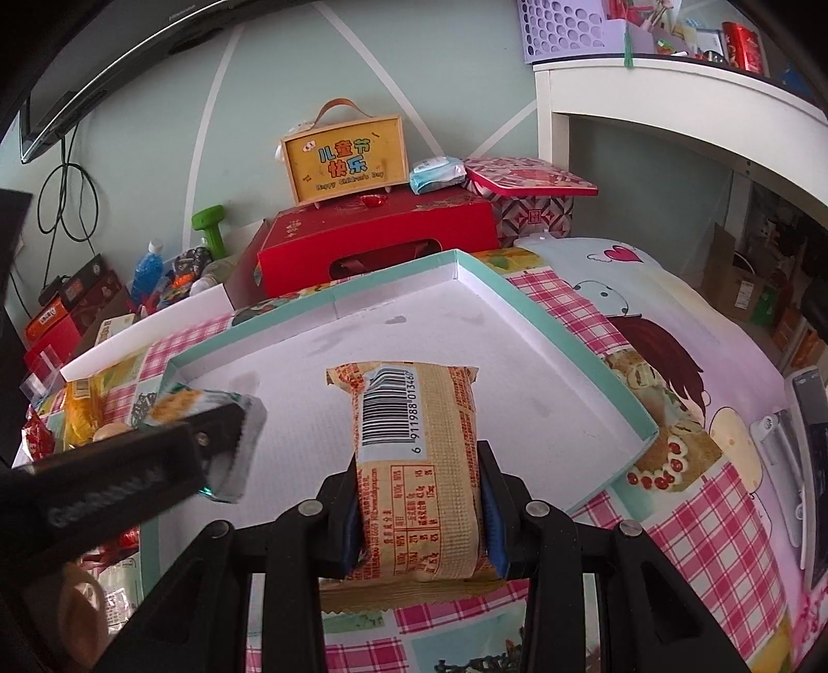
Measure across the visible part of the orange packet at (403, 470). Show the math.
True size ≈ 3.6 cm
Edge pixels: (356, 474), (477, 466)
Apparent size = √((477 - 356)² + (474 - 466)²) = 121 px
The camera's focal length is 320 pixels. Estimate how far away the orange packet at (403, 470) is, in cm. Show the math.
Distance from the camera = focal length · true size / apparent size = 320 · 3.6 / 121 = 9.5 cm
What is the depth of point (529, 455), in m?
0.166
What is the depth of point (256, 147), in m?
0.446
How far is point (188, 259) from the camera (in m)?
0.477
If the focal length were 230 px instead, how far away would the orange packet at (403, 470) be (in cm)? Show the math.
Distance from the camera = focal length · true size / apparent size = 230 · 3.6 / 121 = 6.8 cm
